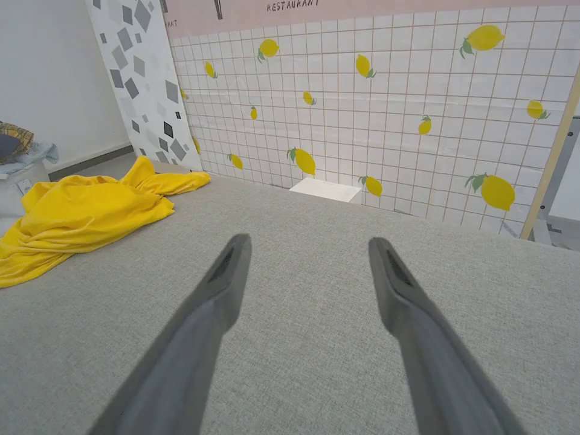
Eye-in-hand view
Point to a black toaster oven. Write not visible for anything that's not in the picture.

not visible

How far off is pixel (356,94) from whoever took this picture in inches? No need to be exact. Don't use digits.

thirty-three inches

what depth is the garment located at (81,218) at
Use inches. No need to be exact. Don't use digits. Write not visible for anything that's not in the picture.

fourteen inches

